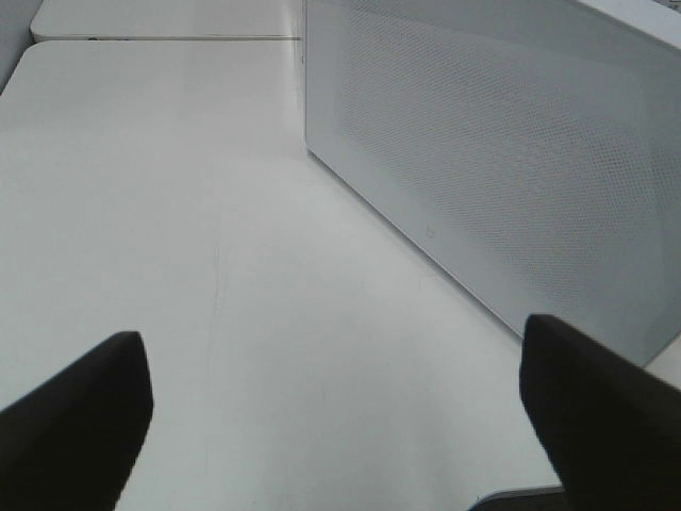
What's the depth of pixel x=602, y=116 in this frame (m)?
Around 0.269 m
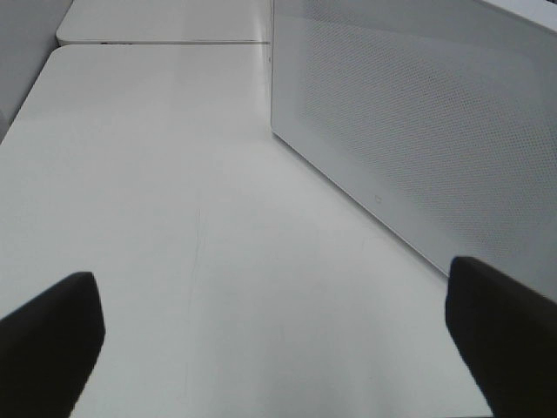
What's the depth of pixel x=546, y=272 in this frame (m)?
Around 0.308 m
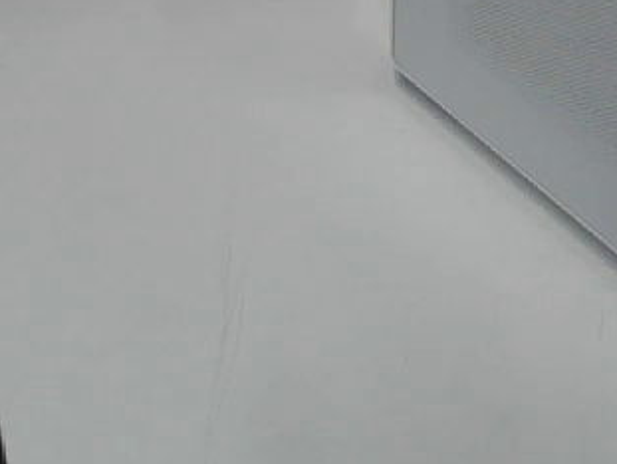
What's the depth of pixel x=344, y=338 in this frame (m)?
Around 0.428 m
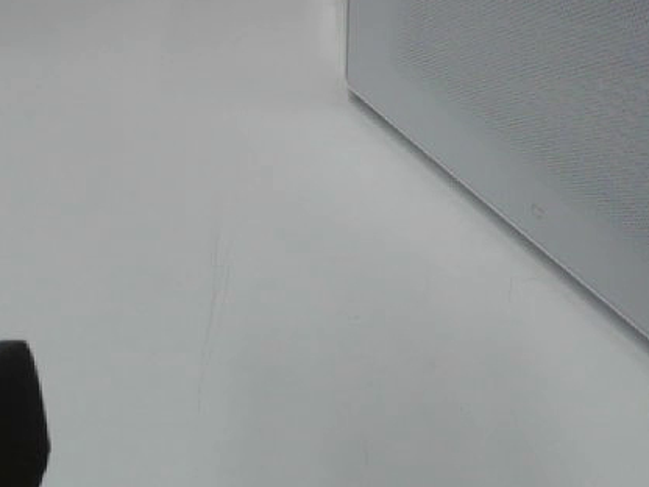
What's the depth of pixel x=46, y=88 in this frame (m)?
Around 0.546 m
